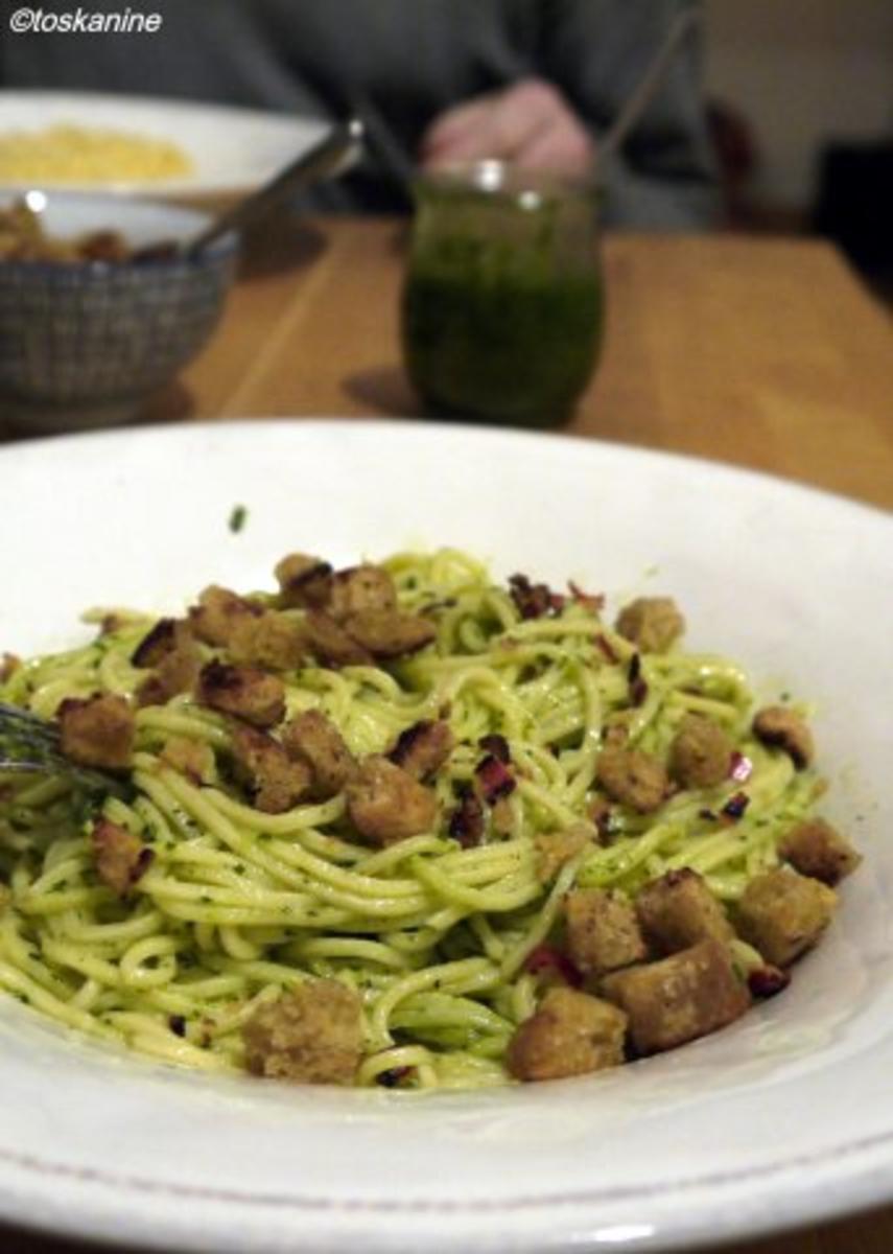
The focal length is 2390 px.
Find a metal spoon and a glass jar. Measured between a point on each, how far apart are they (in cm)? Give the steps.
Metal spoon: pixel (285, 183), depth ≈ 76.5 cm
Glass jar: pixel (501, 294), depth ≈ 75.4 cm
Offset in the image plane ≈ 7.8 cm
Depth offset = 76.5 - 75.4 = 1.1 cm
Distance = √(offset in the image plane² + depth offset²) = √(7.8² + 1.1²) = 7.9 cm
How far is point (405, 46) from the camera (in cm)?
113.4
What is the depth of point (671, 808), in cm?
56.9
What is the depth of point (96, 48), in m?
1.134
